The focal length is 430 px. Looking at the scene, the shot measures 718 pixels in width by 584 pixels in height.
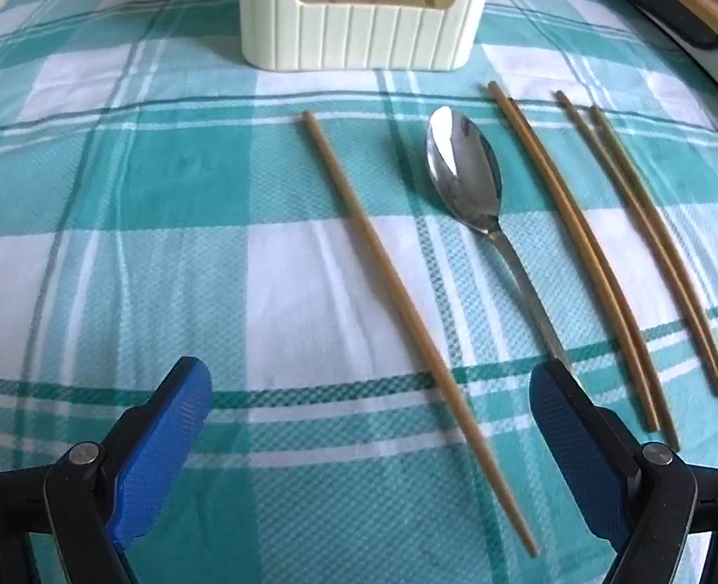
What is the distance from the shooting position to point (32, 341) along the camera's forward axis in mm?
147

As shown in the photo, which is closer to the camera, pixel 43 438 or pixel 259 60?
pixel 43 438

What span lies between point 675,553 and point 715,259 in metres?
0.254

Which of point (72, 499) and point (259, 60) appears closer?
point (72, 499)

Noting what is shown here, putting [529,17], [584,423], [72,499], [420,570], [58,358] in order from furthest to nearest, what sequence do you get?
1. [529,17]
2. [58,358]
3. [420,570]
4. [584,423]
5. [72,499]

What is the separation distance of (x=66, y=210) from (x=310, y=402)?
154 millimetres

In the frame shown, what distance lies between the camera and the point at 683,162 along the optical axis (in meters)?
0.259

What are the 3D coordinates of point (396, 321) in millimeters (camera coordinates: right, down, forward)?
(15, 12, 172)

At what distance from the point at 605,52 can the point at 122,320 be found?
45.4 centimetres

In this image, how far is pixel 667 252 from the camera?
0.685 ft

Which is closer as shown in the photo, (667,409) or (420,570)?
(420,570)

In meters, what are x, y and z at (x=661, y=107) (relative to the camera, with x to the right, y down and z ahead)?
(0.275, -0.159, 0.296)

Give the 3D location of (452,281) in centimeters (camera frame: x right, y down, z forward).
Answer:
(4.0, -0.4, 18.5)

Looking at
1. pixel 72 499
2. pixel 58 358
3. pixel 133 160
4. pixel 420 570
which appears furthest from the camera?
pixel 133 160

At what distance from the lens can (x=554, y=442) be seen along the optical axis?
96 millimetres

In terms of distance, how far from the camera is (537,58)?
0.983ft

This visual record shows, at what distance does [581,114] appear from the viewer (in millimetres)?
267

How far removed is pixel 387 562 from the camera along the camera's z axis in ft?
0.413

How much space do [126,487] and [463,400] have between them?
0.120m

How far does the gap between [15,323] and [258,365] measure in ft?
0.381

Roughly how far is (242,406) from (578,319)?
0.148 m

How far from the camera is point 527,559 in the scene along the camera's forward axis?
0.128 m

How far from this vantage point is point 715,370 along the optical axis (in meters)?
0.169
